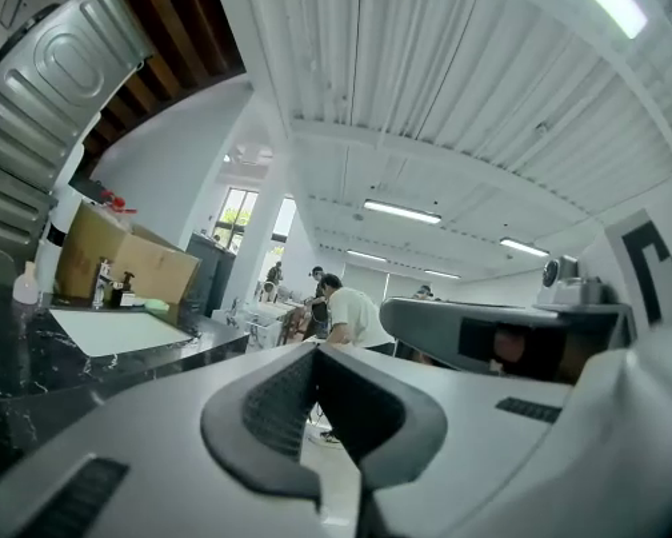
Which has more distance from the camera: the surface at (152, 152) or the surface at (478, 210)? The surface at (478, 210) is further away.
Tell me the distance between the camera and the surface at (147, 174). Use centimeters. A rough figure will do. Depth: 115 cm.
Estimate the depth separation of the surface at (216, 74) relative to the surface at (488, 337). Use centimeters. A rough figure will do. Something like 105 cm.
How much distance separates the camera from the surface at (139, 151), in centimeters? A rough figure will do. Maybe 119 cm.
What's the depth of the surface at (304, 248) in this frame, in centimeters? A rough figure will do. Estimated at 466 cm.
